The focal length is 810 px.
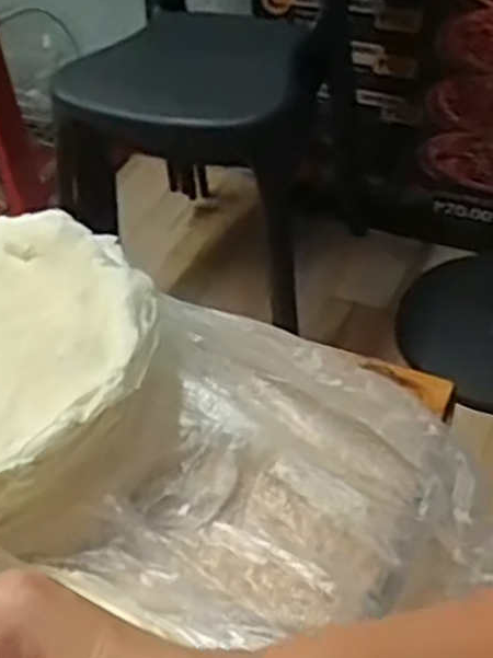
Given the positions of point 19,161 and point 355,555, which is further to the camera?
point 19,161

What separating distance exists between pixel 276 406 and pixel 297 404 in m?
0.013

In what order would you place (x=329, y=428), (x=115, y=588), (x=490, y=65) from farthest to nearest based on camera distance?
(x=490, y=65) > (x=329, y=428) > (x=115, y=588)

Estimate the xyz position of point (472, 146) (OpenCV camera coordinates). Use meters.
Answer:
(0.426, -0.346, 1.558)

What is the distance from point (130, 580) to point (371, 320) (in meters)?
1.291

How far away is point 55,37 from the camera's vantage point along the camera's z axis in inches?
65.79

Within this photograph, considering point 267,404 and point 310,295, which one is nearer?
point 267,404

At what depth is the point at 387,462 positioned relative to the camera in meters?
0.499

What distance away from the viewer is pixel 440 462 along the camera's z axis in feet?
1.607

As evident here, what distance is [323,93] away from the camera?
1.576m

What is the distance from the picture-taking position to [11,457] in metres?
0.437

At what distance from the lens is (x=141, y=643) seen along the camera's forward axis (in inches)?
11.70

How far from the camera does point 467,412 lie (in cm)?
141.8

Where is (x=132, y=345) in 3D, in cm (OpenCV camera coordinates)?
(-6.9, 1.0, 48.4)

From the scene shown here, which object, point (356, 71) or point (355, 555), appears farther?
point (356, 71)

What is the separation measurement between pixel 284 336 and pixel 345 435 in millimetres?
71

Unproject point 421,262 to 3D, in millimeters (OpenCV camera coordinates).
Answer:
(357, -138, 1696)

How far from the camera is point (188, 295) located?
187.3cm

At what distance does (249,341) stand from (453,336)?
1098 mm

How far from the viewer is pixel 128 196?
1.788 metres

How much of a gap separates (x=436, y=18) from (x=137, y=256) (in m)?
0.821

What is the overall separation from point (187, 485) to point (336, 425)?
101 mm

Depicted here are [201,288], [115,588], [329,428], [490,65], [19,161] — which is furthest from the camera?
[201,288]
